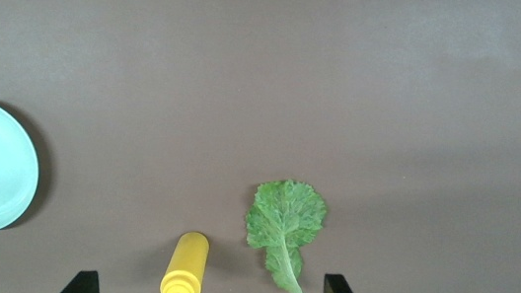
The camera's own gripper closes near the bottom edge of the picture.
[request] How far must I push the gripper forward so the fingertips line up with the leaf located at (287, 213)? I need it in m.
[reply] 0.381
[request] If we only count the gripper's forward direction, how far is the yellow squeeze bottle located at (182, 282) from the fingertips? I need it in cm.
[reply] 25.6
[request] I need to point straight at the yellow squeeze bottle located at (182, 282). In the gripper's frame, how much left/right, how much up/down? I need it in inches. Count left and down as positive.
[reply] 2.1, 5.0
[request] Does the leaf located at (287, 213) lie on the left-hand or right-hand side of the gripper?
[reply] right
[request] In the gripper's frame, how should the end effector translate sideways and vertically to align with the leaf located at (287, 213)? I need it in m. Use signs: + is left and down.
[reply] -0.083, 0.086
